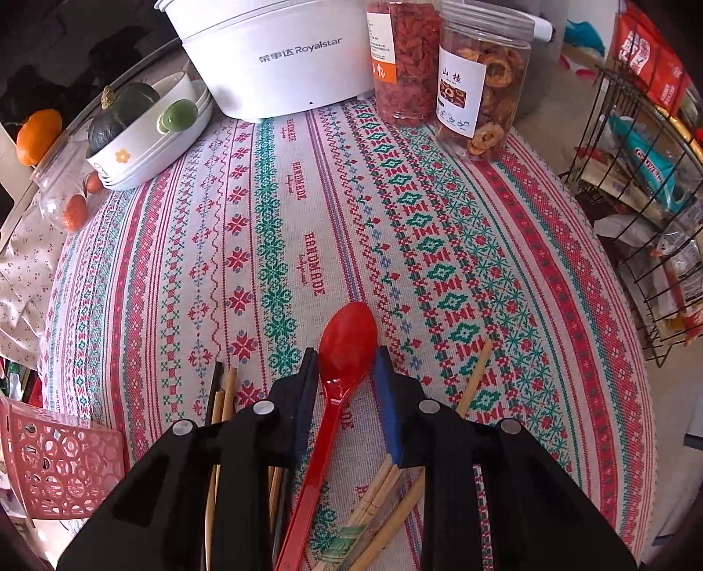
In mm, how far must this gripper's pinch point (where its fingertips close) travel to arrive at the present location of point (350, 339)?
17

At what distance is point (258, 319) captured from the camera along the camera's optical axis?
0.478ft

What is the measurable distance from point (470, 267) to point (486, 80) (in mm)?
114

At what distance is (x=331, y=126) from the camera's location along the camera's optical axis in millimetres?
203

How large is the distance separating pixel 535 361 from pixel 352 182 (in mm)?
157

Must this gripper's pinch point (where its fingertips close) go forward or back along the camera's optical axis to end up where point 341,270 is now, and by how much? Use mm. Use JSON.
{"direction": "forward", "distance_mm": 20}

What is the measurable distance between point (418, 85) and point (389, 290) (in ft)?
0.504

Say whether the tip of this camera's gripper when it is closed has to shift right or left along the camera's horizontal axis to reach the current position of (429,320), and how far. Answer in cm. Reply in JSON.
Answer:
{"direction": "right", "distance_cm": 4.0}

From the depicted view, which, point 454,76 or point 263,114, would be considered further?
point 263,114

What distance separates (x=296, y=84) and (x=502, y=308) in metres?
0.224

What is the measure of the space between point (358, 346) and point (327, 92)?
8.22 inches

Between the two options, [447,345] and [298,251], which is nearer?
[447,345]

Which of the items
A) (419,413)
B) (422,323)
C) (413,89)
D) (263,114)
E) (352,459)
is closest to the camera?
(419,413)

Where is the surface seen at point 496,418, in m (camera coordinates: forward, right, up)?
(0.105, 0.072, -0.062)

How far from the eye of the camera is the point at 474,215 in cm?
15.0

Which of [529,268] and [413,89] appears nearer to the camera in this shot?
[529,268]

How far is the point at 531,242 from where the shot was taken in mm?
137

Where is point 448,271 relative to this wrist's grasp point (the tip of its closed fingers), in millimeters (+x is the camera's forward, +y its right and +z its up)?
(11, 54, 47)

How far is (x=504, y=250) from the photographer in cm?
13.9

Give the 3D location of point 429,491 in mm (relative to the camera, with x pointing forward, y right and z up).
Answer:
(49, 20, -47)

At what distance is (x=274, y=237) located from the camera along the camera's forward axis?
16.5cm

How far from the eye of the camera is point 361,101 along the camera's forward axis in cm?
21.7

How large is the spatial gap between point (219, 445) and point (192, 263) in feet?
0.466

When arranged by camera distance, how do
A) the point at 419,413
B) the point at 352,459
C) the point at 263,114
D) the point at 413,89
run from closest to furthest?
1. the point at 419,413
2. the point at 352,459
3. the point at 413,89
4. the point at 263,114

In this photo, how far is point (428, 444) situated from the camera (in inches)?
2.59

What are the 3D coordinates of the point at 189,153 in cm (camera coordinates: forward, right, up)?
(23.0, -17.1, 14.8)

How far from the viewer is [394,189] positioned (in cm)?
16.6
